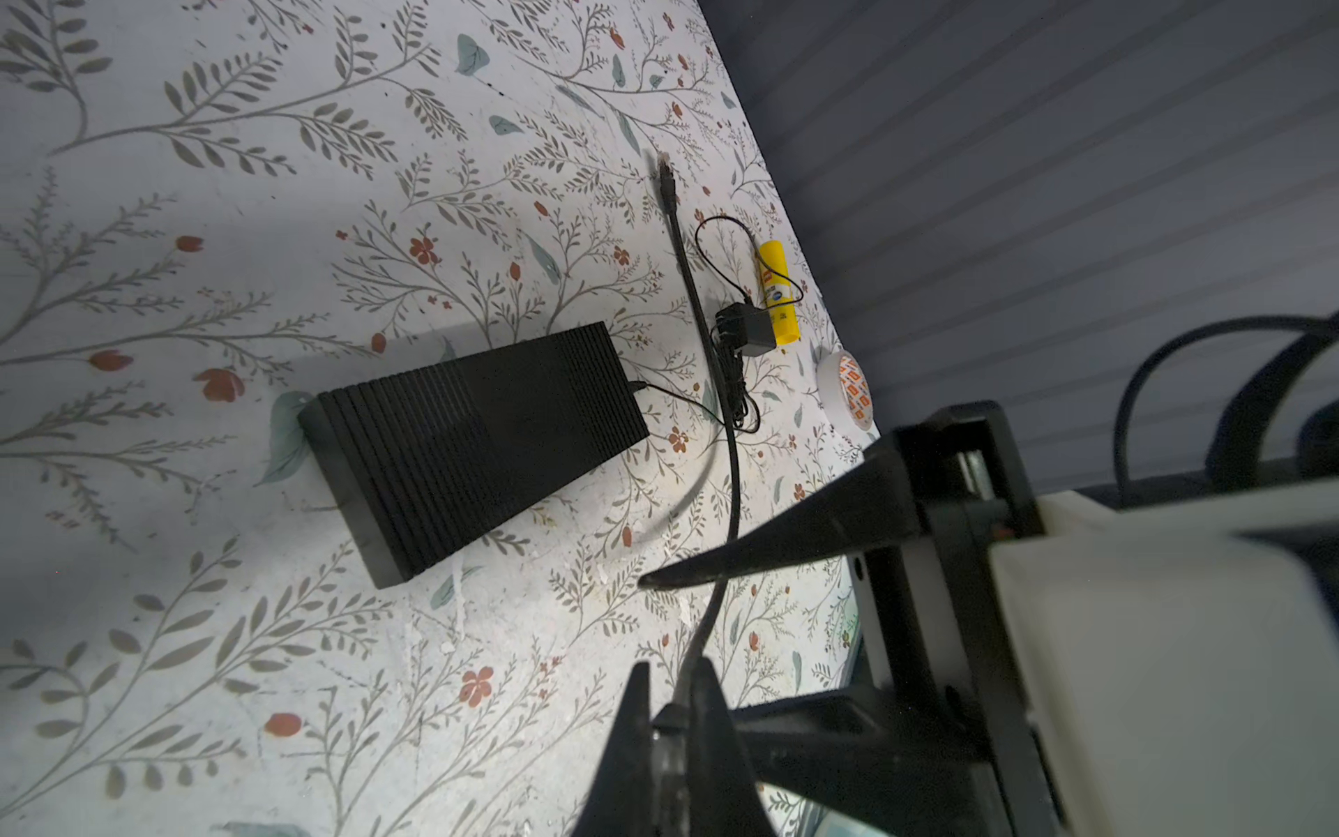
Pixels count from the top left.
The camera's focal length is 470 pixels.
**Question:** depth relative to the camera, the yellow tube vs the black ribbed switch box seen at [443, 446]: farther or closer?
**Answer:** farther

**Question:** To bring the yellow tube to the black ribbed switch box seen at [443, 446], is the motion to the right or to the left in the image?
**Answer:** left

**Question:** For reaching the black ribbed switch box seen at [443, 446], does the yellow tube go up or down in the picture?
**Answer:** down

